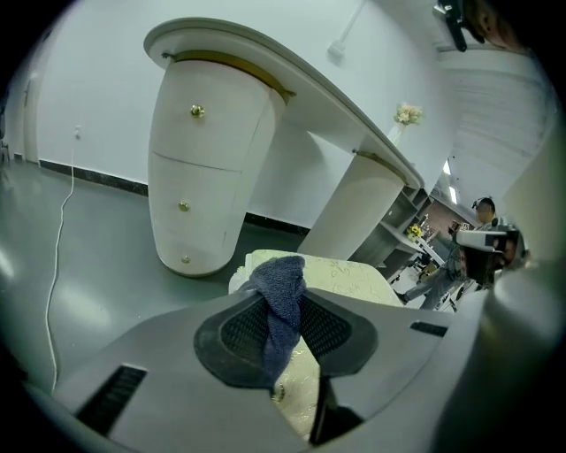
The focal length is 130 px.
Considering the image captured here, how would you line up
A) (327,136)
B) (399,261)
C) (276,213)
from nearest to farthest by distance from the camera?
(327,136), (276,213), (399,261)

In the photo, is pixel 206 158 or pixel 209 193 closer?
pixel 206 158

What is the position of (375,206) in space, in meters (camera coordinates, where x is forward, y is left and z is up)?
(0.513, -0.409, 0.083)

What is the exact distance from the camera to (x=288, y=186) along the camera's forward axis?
0.89 meters

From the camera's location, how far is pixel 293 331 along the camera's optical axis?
85 millimetres

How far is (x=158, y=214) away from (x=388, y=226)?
1705mm

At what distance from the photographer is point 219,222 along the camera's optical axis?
15.74 inches

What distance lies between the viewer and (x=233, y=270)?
0.63 metres

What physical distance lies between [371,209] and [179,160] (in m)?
0.69

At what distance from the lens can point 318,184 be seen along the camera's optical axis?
0.92 metres

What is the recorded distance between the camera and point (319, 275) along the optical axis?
0.697ft

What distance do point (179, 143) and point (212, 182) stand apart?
119mm

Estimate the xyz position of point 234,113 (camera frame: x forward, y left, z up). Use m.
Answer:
(0.225, 0.100, 0.237)

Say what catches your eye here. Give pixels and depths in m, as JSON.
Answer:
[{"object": "cloth", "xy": [281, 297], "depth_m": 0.083}, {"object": "seat", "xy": [354, 278], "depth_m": 0.237}]

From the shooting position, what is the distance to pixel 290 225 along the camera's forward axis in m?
1.09

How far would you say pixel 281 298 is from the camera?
0.08 m

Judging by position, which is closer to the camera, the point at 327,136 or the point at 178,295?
the point at 178,295

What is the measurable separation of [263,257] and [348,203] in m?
0.51
